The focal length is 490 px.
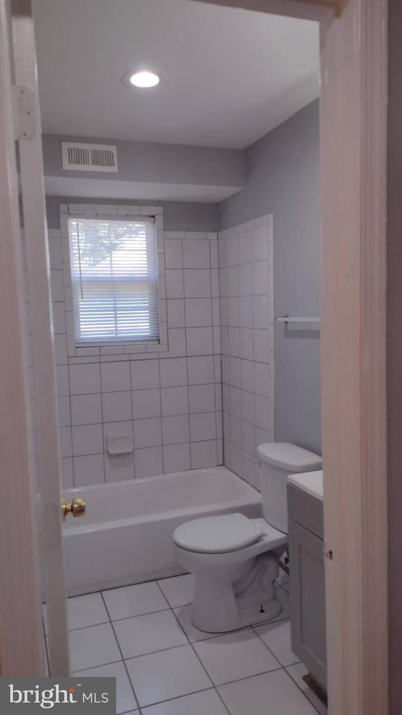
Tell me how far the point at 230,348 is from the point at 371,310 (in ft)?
7.93

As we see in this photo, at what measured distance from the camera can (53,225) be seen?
10.2 ft

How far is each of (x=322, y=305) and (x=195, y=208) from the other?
99.4 inches

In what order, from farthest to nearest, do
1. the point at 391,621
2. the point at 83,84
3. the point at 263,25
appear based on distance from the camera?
the point at 83,84, the point at 263,25, the point at 391,621

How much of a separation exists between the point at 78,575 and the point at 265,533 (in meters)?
1.05

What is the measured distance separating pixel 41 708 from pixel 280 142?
2569mm

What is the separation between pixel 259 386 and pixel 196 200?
1.36 m

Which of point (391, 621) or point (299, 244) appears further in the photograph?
point (299, 244)

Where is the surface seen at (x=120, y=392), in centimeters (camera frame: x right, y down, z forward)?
(-54, 24, 332)

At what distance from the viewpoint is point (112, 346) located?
3.29 metres

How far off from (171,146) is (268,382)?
4.85 ft

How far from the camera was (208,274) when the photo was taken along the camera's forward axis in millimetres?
3484

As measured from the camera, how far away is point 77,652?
2.18 m

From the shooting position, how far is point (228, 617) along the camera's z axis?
2.30m

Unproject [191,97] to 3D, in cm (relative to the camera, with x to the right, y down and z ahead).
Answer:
(-4, -119, 225)

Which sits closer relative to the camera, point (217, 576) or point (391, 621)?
point (391, 621)

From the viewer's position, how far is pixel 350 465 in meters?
1.02

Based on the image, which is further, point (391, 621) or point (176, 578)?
point (176, 578)

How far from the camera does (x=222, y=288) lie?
346cm

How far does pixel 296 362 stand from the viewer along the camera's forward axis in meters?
2.55

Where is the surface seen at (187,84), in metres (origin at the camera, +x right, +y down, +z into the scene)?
(-0.06, -1.18, 2.12)

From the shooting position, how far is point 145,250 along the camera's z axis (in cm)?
335

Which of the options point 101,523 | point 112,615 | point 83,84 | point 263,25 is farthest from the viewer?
point 101,523
